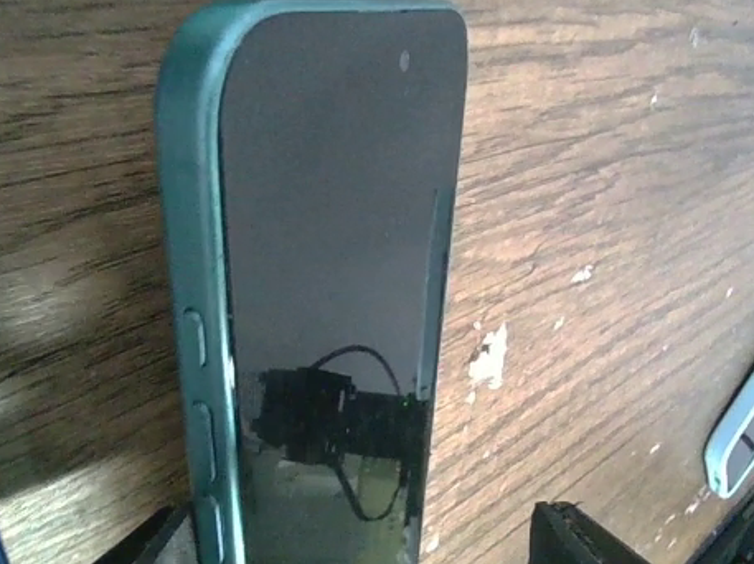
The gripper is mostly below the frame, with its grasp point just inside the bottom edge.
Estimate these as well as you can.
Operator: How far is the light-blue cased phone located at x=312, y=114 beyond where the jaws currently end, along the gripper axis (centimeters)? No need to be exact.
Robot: 1 cm
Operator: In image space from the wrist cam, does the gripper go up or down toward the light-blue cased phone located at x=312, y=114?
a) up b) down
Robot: a)
